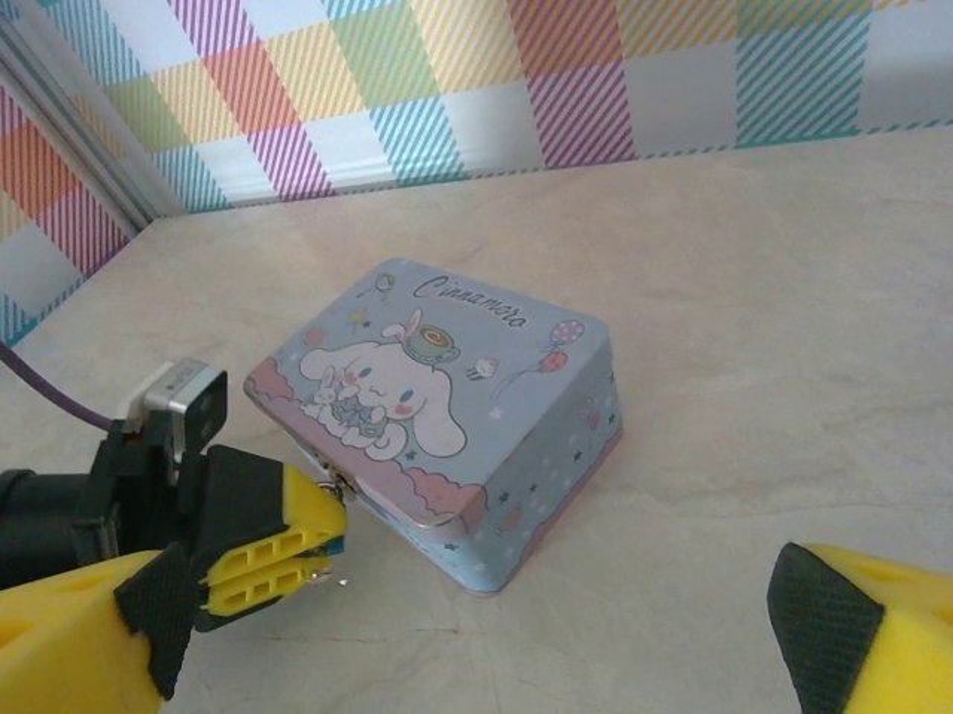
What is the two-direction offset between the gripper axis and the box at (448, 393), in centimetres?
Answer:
Left by 1.2 cm; down by 6.5 cm.
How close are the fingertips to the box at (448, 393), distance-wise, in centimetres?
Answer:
18.6 cm.
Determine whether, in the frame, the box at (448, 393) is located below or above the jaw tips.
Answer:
Above.
